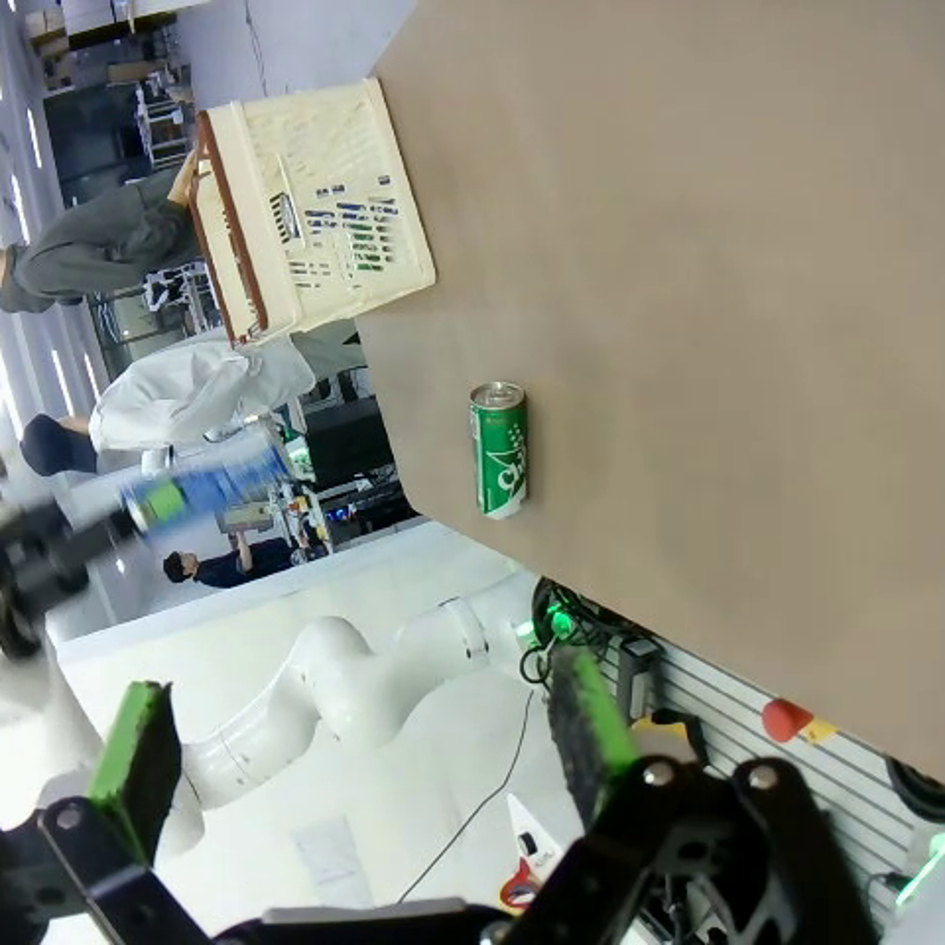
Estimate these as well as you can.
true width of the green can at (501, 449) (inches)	2.0
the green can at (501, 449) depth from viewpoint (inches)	26.3
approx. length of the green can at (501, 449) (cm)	13.5
